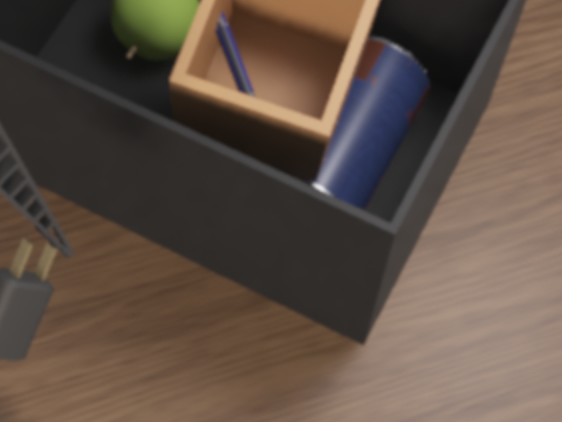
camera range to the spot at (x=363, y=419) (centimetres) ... 76.5
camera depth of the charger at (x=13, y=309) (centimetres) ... 52.0
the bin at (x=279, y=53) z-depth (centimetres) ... 77.7
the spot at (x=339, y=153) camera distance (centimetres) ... 76.7
